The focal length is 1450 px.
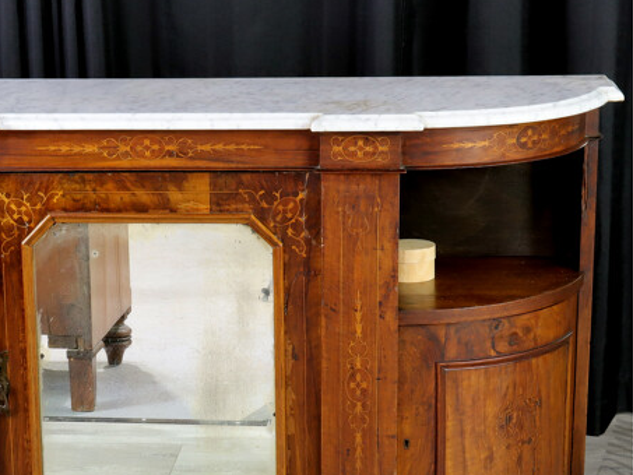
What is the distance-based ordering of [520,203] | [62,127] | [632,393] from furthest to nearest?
1. [632,393]
2. [520,203]
3. [62,127]

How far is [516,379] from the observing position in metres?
2.75

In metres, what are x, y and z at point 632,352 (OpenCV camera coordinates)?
(0.78, 0.29, 3.66)

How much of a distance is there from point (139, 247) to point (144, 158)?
17 cm

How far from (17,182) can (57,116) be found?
0.48 ft

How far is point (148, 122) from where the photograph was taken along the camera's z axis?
2.56 meters

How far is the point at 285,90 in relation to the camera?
2912 mm

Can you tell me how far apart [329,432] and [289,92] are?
2.22 ft

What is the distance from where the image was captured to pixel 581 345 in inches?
115

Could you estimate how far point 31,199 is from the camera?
261cm

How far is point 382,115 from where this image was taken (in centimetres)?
255

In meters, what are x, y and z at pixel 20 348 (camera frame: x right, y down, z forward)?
(-0.55, 0.21, 2.67)

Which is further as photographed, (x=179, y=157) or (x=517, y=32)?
(x=517, y=32)

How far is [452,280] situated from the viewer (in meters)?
2.90

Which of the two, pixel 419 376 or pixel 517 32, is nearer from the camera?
pixel 419 376

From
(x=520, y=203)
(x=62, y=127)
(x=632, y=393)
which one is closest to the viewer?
(x=62, y=127)

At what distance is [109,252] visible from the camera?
2637mm

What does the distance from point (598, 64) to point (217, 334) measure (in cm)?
122

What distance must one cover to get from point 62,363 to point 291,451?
46cm

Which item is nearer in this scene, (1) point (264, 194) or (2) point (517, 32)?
(1) point (264, 194)

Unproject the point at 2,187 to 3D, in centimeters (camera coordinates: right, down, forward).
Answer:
(-57, -9, 261)

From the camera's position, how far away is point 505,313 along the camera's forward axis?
8.93ft

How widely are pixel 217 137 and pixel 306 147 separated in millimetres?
160
